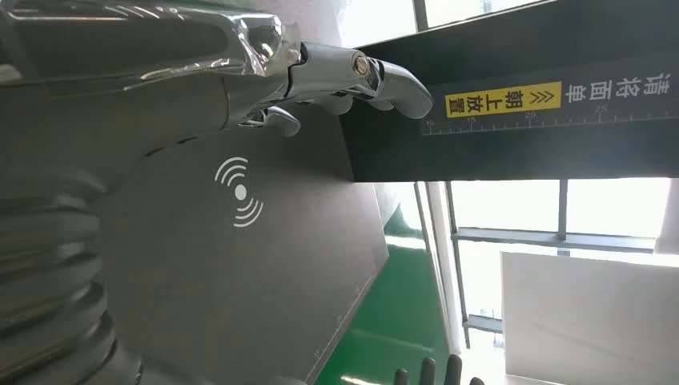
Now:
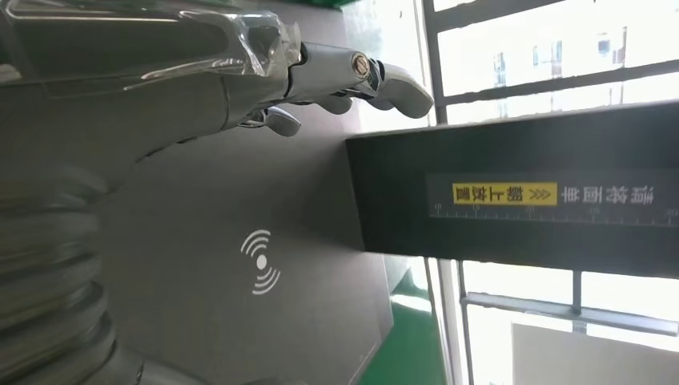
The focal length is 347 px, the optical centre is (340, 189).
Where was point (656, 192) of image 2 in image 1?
[673, 78]
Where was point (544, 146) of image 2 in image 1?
[547, 39]
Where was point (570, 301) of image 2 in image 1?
[555, 229]
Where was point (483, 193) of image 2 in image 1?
[479, 103]
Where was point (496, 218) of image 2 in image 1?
[494, 129]
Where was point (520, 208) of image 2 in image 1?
[520, 114]
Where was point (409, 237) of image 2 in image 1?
[400, 161]
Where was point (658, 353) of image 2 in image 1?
[635, 267]
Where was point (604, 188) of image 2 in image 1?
[614, 81]
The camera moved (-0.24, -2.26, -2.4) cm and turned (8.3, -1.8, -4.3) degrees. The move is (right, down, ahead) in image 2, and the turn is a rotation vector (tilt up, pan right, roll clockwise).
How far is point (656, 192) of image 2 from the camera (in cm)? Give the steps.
Match in image 1: (673, 78)
Lens distortion: small
Without the rotation = (673, 78) rotated by (-8.3, 1.8, 4.3) degrees = (690, 154)
Disparity in y = 154 - 192 = -38 px
Pixels from centre = 154 - 189 = -35 px
Depth = (focal length * move down - pixels from centre * move ahead) / disparity = (347 * (-2.26) - (-35) * (-2.4)) / (-38) = (-784.22 - 84) / (-38) = -868.22 / (-38) = 22.8 cm
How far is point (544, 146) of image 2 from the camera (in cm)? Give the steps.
Match in image 1: (547, 39)
Lens distortion: small
Without the rotation = (547, 39) rotated by (-8.3, 1.8, 4.3) degrees = (560, 109)
Disparity in y = 109 - 146 = -37 px
Pixels from centre = 109 - 189 = -80 px
Depth = (focal length * move down - pixels from centre * move ahead) / disparity = (347 * (-2.26) - (-80) * (-2.4)) / (-37) = (-784.22 - 192) / (-37) = -976.22 / (-37) = 26.4 cm
